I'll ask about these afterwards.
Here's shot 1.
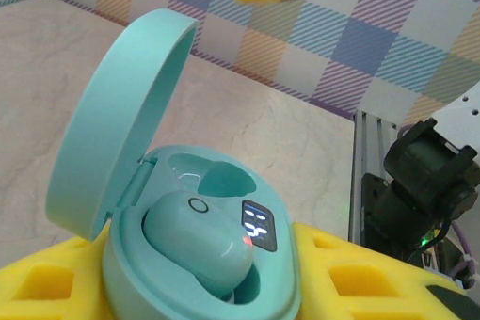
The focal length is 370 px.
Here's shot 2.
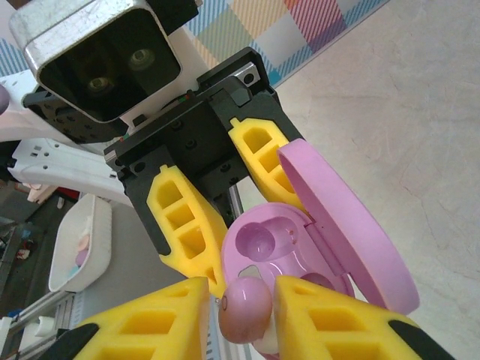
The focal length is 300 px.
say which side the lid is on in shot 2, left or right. right
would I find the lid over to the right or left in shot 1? left
